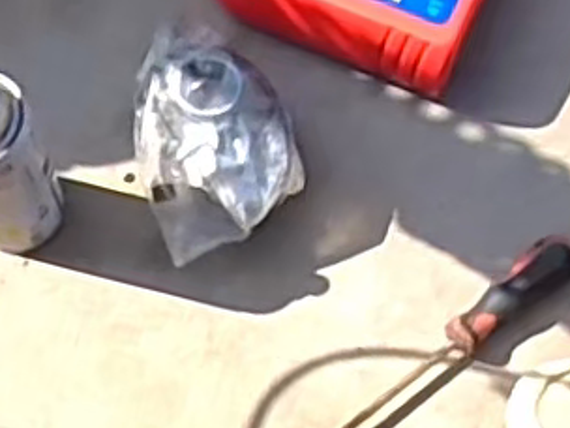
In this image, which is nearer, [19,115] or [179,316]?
[19,115]

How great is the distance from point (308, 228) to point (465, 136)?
139 millimetres

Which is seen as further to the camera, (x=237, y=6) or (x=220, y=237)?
(x=237, y=6)

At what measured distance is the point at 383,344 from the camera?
0.746 metres

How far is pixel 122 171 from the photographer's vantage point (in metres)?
0.786

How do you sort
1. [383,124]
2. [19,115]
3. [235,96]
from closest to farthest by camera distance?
1. [19,115]
2. [235,96]
3. [383,124]

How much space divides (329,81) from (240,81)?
114 mm

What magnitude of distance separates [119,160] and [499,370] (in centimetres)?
30.5

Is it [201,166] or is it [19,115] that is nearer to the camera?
[19,115]

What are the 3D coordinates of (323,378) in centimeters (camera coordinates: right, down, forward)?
(2.6, 11.0, 73.4)

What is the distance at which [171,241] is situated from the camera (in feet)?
2.451

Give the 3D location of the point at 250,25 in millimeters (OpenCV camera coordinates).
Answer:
(-26, -143, 831)

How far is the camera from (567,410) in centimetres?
68.6

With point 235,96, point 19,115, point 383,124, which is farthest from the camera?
point 383,124

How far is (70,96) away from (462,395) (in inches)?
13.94

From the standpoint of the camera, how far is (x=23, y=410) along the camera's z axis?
0.720 meters

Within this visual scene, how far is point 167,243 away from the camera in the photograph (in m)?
0.746

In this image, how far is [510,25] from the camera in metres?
0.845

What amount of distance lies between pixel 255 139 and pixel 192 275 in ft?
0.352

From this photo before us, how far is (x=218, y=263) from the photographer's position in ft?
2.498

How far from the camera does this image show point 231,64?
0.728m

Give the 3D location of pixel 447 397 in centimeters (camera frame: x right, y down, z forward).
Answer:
(10.8, 12.2, 73.2)

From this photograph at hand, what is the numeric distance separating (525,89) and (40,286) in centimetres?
40.0
